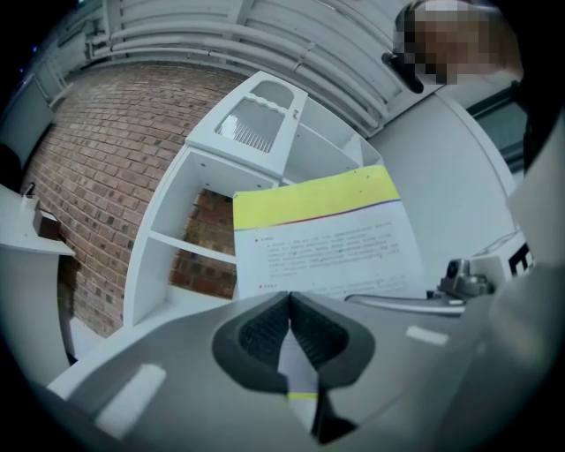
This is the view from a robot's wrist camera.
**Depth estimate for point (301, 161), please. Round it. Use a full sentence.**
Looking through the camera, point (301, 161) is about 69 centimetres away.

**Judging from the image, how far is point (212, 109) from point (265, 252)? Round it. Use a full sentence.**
Taking depth into account, point (212, 109) and point (265, 252) are 50 centimetres apart.

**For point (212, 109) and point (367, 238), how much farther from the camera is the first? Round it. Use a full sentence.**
The difference in camera distance, point (212, 109) minus point (367, 238), is 20 centimetres.

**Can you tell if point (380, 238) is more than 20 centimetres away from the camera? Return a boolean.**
False

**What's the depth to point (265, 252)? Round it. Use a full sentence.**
The estimated depth of point (265, 252) from the camera is 13 centimetres.

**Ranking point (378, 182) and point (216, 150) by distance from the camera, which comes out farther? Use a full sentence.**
As for point (378, 182) and point (216, 150), the farther away is point (216, 150).

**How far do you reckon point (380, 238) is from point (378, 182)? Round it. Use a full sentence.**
The distance separating point (380, 238) and point (378, 182) is roughly 6 centimetres.

